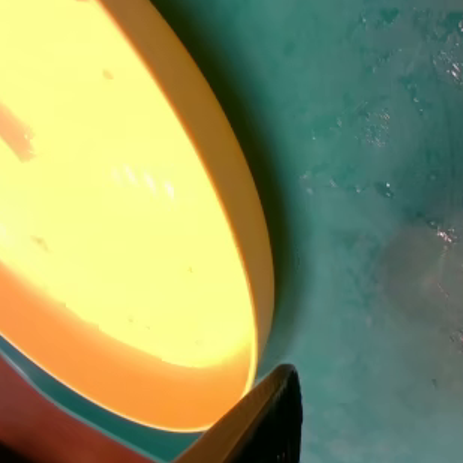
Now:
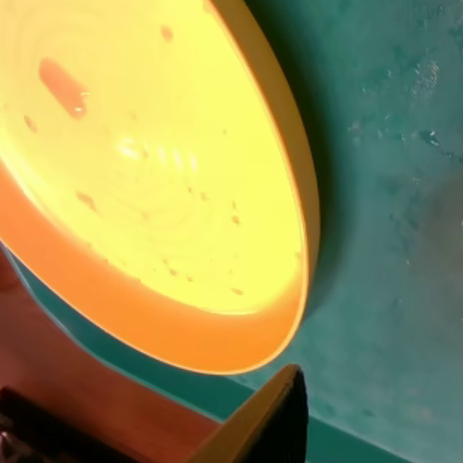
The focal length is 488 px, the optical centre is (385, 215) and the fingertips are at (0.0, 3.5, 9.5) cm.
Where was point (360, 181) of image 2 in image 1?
[314, 233]
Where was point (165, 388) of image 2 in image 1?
[127, 439]
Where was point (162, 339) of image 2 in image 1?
[119, 390]
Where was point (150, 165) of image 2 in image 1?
[102, 210]
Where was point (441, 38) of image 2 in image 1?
[391, 85]
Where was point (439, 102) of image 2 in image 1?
[392, 152]
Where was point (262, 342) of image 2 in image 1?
[219, 399]
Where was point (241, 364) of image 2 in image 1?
[197, 422]
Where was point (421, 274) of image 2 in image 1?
[384, 331]
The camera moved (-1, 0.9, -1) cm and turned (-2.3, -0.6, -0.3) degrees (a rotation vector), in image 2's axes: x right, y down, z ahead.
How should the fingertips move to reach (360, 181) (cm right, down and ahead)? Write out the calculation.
In image 1: (314, 233)
Lens distortion: small
Without the rotation = (314, 233) rotated by (2.3, 0.6, 0.3) degrees = (319, 213)
Shift in x = 319 - 360 = -41 px
Pixels from centre = 319 - 385 = -66 px
Depth = (focal length * move right - pixels from centre * move ahead) / shift = (488 * (-1) - (-66) * (-1)) / (-41) = (-488 - 66) / (-41) = -554 / (-41) = 13.5 cm
Right of the camera = (x - centre x) * depth / focal length = (360 - 385) * 13.5 / 488 = -0.7 cm
Down from the camera = (y - centre y) * depth / focal length = (181 - 215) * 13.5 / 488 = -0.9 cm
From the fingertips = (right, down, depth) - fingertips = (-0.7, -0.9, 13.5) - (0.0, 3.5, 9.5) = (-0.7, -4.4, 4.0) cm
Between the fingers? no
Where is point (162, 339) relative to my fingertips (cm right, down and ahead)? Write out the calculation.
In image 1: (119, 390)
Lens distortion: small
Without the rotation = (119, 390) rotated by (2.3, 0.6, 0.3) degrees = (128, 366)
Shift in x = 128 - 162 = -34 px
Pixels from centre = 128 - 385 = -257 px
Depth = (focal length * move right - pixels from centre * move ahead) / shift = (488 * (-1) - (-257) * (-1)) / (-34) = (-488 - 257) / (-34) = -745 / (-34) = 21.9 cm
Right of the camera = (x - centre x) * depth / focal length = (162 - 385) * 21.9 / 488 = -10.0 cm
Down from the camera = (y - centre y) * depth / focal length = (339 - 215) * 21.9 / 488 = 5.6 cm
From the fingertips = (right, down, depth) - fingertips = (-10.0, 5.6, 21.9) - (0.0, 3.5, 9.5) = (-10.0, 2.1, 12.4) cm
Between the fingers? no
